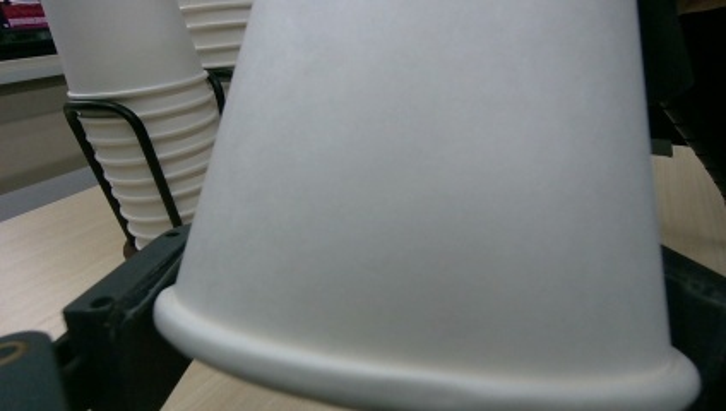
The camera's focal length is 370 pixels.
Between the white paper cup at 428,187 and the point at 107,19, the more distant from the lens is the point at 107,19.
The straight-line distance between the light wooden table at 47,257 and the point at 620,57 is 41 cm.
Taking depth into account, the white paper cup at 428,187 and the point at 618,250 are 3 cm apart.
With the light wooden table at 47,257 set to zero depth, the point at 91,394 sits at -25 cm.
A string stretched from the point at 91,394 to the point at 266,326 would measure 4 cm.
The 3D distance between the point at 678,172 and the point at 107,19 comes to 48 cm.
